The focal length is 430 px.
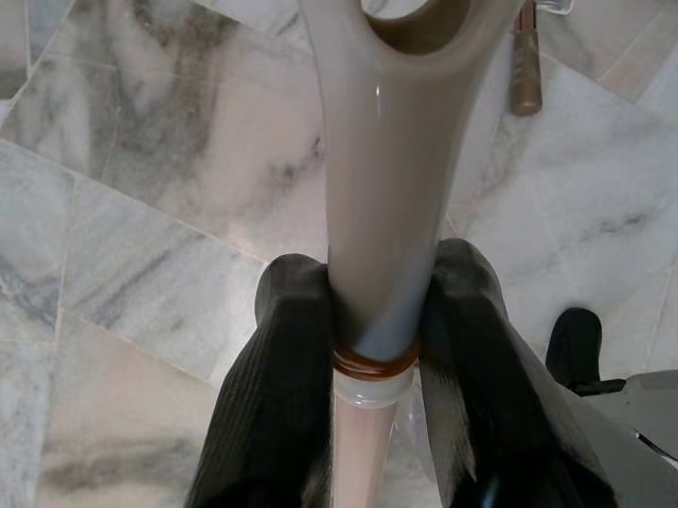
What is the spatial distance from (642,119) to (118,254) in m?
0.804

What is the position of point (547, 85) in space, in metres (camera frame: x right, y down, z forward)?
(0.300, -0.245, 0.632)

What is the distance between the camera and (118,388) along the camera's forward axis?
0.645 m

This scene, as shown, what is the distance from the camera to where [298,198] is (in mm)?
633

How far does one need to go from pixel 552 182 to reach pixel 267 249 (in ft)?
1.414

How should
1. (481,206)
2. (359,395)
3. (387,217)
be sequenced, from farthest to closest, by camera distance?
(481,206) > (359,395) > (387,217)

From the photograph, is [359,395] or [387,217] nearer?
[387,217]

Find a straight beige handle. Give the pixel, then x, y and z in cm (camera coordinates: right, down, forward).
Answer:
(381, 159), at (0.6, -1.4, 6.3)

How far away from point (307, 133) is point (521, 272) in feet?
1.230

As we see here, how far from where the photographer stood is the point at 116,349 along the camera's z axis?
64.3cm

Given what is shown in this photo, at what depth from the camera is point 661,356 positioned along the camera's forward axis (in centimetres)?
63.8

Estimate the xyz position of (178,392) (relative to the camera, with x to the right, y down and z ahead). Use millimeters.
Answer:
(-247, 211, 642)

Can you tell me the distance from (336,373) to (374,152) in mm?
46

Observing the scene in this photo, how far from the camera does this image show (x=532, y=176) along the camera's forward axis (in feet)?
2.072

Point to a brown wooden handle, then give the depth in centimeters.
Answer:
[524,74], 60.6 centimeters

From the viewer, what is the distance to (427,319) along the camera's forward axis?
0.084m

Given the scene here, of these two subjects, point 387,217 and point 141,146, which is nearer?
point 387,217

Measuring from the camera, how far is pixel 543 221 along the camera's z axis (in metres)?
0.632

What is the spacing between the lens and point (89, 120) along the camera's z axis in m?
0.641
